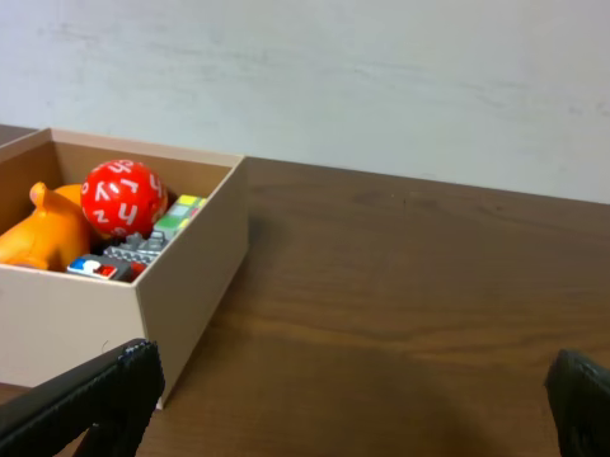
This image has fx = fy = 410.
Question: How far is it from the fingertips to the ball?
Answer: about 28.5cm

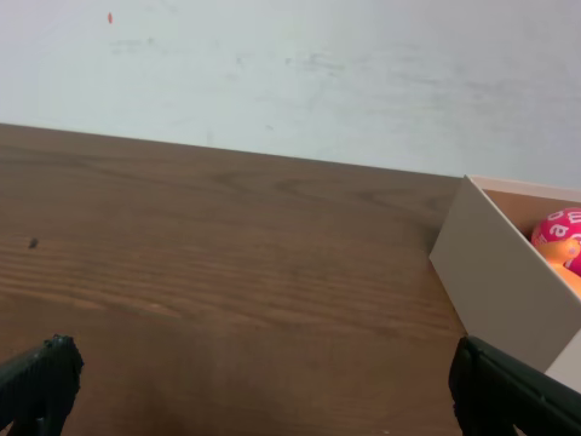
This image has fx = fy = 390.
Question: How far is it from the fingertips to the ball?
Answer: about 35.9cm

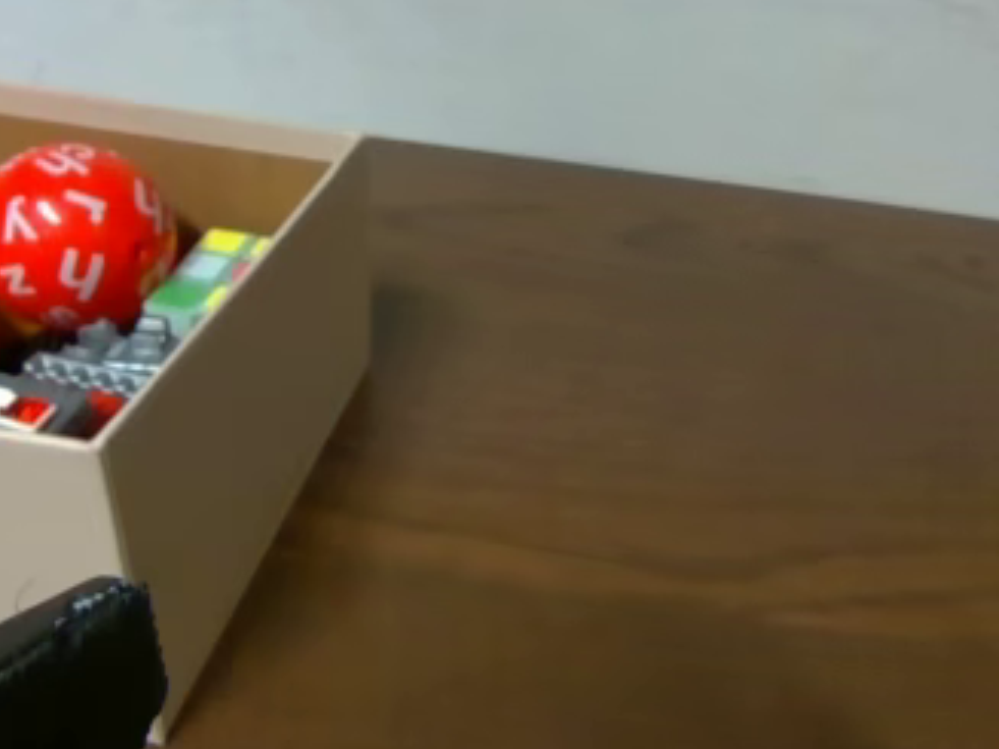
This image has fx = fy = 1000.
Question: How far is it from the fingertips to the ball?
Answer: about 28.6cm

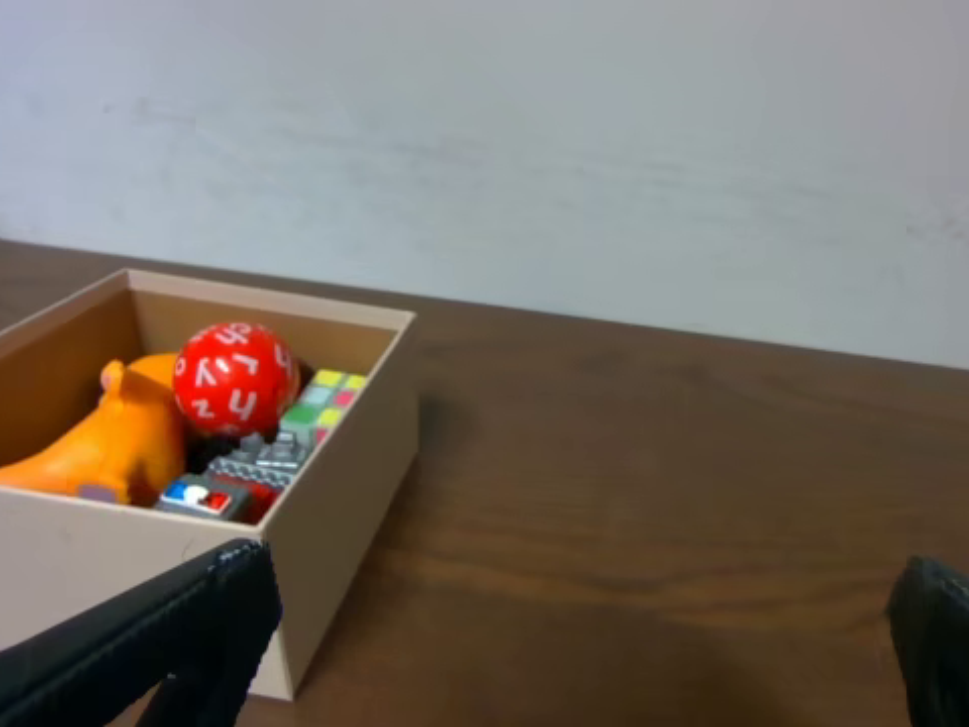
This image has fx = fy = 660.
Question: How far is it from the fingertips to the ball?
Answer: about 30.3cm

